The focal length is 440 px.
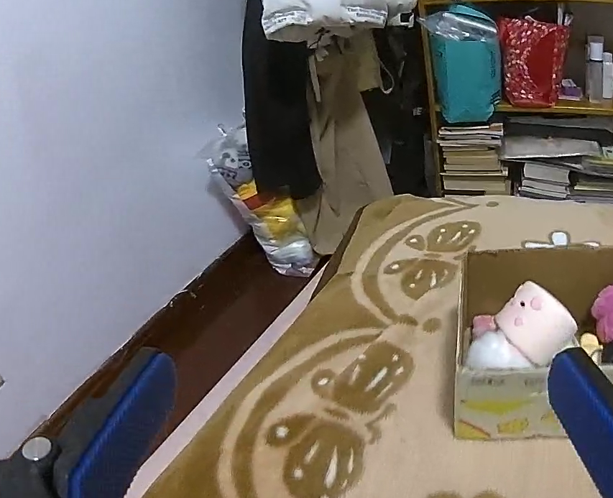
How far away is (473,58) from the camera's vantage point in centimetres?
103.8

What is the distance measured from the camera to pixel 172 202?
1.24 m

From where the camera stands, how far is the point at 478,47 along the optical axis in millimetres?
1017

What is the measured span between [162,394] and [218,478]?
343mm

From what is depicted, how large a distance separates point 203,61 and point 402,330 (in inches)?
42.01

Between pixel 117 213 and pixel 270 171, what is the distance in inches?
17.22

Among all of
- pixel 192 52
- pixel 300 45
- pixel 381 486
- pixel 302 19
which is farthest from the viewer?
pixel 192 52

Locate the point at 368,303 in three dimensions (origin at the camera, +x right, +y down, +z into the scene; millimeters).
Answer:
(79, 70, 565)

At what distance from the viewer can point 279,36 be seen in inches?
35.02

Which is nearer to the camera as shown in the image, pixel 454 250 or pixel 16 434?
pixel 454 250

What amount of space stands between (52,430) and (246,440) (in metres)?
0.84

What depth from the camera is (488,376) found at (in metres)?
0.29

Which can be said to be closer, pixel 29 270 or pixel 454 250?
pixel 454 250

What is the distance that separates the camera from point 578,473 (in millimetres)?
293

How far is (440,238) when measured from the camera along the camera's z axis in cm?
65.9

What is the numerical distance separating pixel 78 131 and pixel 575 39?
4.687 feet

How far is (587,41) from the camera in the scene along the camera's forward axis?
1.01 meters

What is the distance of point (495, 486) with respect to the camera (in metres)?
0.31

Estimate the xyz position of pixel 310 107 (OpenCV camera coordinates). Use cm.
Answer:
(0.7, -38.5, 117.0)

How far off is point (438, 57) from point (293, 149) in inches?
18.68

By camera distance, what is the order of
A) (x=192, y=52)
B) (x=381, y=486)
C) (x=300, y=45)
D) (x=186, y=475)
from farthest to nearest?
(x=192, y=52) > (x=300, y=45) > (x=186, y=475) > (x=381, y=486)

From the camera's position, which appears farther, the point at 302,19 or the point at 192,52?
the point at 192,52

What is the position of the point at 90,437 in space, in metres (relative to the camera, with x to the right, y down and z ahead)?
(-0.043, 0.037, 0.074)
